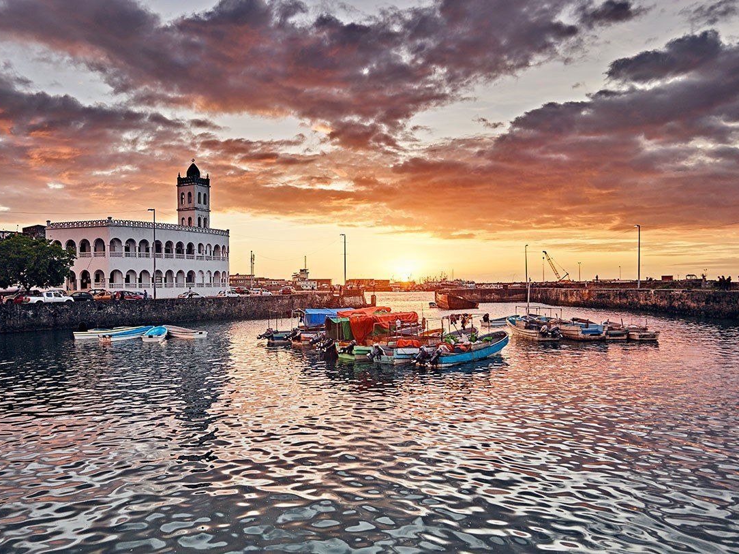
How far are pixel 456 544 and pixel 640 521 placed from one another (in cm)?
445

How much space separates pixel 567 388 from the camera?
28692mm

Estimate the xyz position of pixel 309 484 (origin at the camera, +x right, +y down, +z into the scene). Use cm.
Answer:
(-163, 559, 1460)

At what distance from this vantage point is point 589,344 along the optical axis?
4990cm

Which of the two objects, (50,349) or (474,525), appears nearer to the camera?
(474,525)

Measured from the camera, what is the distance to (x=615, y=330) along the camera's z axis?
5307 cm

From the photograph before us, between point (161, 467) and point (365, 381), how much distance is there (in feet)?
55.1

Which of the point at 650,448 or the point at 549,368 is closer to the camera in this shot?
the point at 650,448

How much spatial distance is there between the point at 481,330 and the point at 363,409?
3537cm

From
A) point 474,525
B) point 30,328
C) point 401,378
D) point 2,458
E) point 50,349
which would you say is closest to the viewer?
point 474,525

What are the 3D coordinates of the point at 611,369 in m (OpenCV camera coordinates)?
(14.96, 5.79, 35.20)

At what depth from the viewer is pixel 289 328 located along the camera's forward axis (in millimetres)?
71561

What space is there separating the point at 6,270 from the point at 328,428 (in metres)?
66.2

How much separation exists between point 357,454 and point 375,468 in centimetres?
147

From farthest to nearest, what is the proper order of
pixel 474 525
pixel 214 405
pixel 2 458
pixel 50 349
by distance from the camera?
pixel 50 349 > pixel 214 405 > pixel 2 458 > pixel 474 525

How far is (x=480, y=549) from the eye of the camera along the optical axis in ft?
37.1

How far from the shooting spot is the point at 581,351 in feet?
148

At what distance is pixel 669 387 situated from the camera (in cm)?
2909

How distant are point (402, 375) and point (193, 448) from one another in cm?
1761

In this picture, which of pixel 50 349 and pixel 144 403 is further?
pixel 50 349

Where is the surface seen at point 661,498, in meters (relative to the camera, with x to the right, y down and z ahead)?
(7.20, 5.50, 14.13)

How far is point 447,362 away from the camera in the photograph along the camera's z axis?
123 feet

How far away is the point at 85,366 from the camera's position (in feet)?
116
